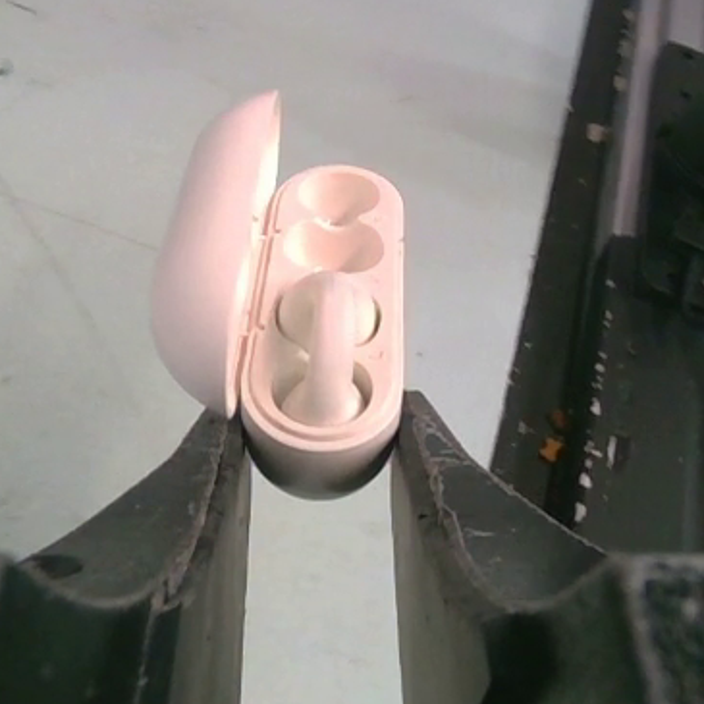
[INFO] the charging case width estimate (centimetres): 3.9
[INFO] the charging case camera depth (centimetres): 13.5
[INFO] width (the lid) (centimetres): 1.3
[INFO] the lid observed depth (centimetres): 12.1
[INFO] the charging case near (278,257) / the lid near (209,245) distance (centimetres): 1.7
